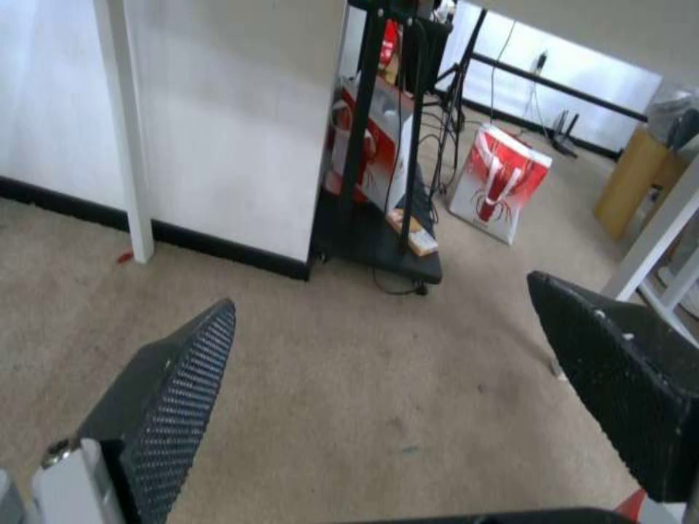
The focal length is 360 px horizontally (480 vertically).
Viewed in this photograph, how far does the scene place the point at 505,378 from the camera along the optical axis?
99.0cm

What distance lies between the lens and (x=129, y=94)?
0.73 m

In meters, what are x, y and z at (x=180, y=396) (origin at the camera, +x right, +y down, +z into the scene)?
(-0.041, 0.023, 0.085)

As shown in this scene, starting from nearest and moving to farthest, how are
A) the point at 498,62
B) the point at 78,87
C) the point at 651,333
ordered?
the point at 651,333
the point at 78,87
the point at 498,62

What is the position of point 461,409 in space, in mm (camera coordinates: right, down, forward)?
(275, 260, 883)

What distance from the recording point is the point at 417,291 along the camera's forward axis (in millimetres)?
1131

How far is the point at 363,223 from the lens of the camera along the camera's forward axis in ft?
3.80

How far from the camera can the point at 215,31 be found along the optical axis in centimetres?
73.8

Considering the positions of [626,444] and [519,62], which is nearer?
[626,444]

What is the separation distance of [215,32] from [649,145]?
79.81 inches

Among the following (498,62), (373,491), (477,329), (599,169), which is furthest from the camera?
(599,169)

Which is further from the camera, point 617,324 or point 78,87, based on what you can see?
point 78,87

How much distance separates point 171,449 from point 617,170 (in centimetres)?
238.3

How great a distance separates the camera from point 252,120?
0.82 meters

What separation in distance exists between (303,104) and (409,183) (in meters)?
0.36

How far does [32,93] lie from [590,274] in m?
1.94

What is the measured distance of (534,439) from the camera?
881mm

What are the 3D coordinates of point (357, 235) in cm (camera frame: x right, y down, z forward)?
(2.0, -8.2, 110.7)

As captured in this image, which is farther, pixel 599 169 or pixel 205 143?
pixel 599 169

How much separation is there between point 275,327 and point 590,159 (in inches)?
114.48

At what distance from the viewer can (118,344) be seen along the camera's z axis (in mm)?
756

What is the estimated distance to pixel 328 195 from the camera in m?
1.21

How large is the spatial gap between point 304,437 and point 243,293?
1.163ft
